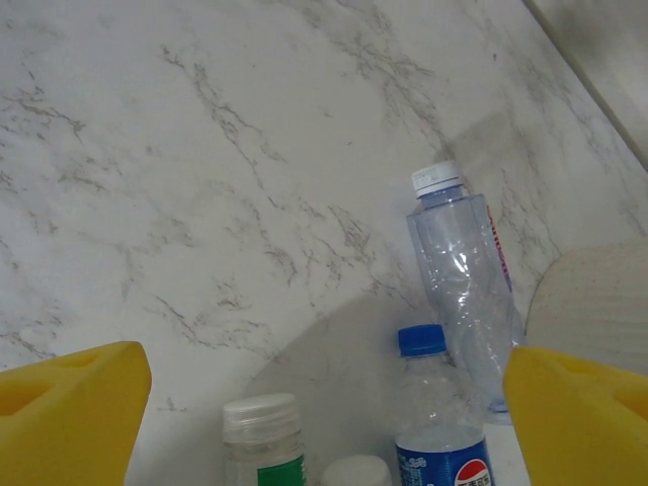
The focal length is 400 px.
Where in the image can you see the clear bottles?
(461, 274)

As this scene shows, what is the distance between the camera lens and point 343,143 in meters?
0.28

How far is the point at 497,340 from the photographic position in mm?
261

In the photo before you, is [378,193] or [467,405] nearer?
[467,405]

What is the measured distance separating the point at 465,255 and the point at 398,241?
5.1cm

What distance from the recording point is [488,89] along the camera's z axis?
0.36 m

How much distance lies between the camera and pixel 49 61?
20.5 centimetres

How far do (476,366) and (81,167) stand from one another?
0.27m

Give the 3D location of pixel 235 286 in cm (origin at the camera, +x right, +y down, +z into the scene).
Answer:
(-5.2, 2.6, 23.4)

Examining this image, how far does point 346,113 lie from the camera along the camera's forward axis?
0.29 metres

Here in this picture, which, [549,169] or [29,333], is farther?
[549,169]

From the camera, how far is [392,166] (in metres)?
0.30

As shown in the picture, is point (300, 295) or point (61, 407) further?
point (300, 295)

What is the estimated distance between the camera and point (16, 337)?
7.24 inches

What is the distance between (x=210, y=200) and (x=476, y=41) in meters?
0.30

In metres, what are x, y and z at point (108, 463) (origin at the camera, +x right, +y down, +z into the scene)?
(-0.044, 0.045, 0.080)

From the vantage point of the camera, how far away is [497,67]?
376 millimetres

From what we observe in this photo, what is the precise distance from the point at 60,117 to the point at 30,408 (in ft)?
0.62
